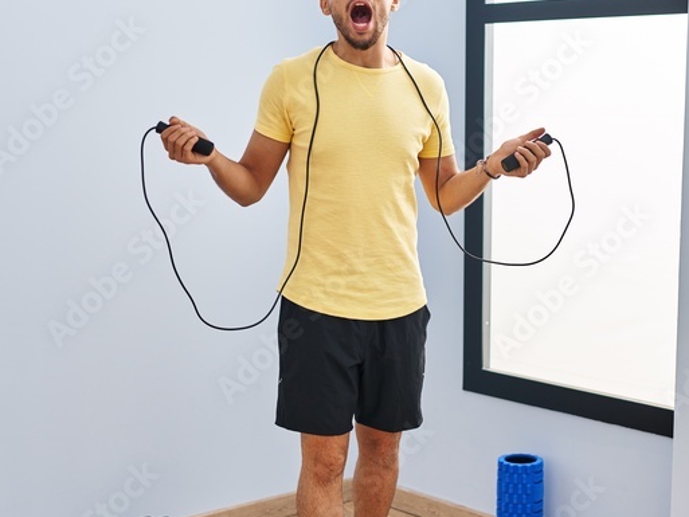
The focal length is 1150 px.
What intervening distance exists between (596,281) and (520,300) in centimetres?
28

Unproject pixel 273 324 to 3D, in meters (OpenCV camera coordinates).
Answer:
(-0.21, 0.19, 3.36)

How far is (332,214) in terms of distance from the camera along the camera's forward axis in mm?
2328

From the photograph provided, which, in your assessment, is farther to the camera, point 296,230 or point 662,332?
point 662,332

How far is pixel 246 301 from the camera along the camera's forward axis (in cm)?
328

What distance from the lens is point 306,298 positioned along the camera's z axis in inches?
91.2

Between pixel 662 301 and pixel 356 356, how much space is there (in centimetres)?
91

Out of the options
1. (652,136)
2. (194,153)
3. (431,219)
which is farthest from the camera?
(431,219)

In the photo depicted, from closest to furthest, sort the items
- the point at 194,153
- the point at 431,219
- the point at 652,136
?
the point at 194,153 < the point at 652,136 < the point at 431,219

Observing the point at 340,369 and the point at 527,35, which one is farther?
the point at 527,35

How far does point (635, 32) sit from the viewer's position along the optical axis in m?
2.82

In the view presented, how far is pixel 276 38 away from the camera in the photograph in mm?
3311

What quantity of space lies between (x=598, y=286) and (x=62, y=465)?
1.46 metres

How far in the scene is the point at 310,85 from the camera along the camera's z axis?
2.33m

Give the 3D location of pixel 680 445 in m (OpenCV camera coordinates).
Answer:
(0.76, 0.42, 2.54)

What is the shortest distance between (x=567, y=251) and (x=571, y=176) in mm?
202

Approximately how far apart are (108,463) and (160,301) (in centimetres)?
45

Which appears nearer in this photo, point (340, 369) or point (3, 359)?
point (340, 369)

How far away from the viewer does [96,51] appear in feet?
9.67

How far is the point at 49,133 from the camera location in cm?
288

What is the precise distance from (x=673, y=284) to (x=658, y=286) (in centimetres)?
4

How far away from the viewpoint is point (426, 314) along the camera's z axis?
2.49 m

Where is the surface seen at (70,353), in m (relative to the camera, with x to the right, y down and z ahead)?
(-0.69, 0.24, 2.95)
